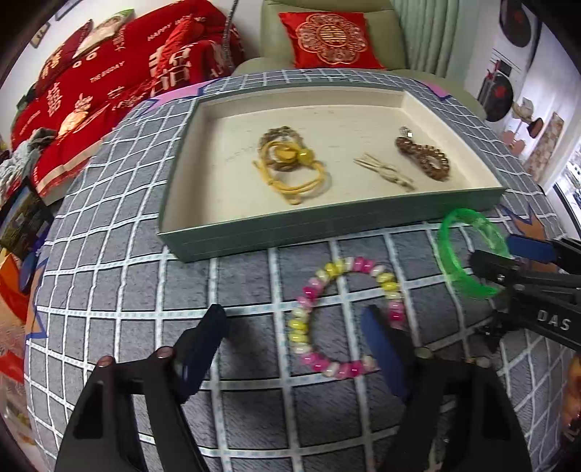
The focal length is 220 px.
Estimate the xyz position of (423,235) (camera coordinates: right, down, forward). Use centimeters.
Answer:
(9.6, -1.0, 14.5)

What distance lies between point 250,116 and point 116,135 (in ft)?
0.854

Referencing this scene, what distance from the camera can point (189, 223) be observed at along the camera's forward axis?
0.147m

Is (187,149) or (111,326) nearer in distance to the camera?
(111,326)

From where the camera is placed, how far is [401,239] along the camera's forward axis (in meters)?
0.143

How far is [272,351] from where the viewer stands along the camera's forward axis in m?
0.111

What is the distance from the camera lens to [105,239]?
15.1cm

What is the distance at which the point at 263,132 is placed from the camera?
0.210 meters

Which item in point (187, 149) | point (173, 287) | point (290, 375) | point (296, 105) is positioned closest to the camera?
point (290, 375)

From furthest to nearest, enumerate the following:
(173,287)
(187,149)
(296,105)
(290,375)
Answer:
1. (296,105)
2. (187,149)
3. (173,287)
4. (290,375)

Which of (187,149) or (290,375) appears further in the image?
(187,149)

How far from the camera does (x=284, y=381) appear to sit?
0.335 feet

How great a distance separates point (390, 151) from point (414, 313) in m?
0.156

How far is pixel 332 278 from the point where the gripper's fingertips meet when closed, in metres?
0.029

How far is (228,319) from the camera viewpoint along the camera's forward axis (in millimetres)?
119

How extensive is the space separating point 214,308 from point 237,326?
2.0 cm

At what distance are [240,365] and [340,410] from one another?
59 mm

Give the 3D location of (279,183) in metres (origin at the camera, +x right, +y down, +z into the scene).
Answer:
(-0.010, -0.046, 0.153)

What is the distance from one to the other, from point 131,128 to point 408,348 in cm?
44.3

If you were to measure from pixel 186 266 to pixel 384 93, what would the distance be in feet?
1.039

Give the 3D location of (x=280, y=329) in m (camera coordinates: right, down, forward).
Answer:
(-0.007, 0.044, 0.117)

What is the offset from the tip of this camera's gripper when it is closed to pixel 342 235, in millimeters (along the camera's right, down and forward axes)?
(33, -43, 15)

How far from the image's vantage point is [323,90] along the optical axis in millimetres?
230

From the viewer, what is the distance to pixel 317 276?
0.420ft

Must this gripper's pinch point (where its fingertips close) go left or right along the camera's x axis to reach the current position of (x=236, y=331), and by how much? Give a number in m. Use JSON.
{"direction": "left", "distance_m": 0.031}

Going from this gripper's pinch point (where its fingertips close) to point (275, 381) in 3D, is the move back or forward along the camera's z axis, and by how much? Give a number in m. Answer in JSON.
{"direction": "back", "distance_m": 0.028}

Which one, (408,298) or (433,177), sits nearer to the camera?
(408,298)
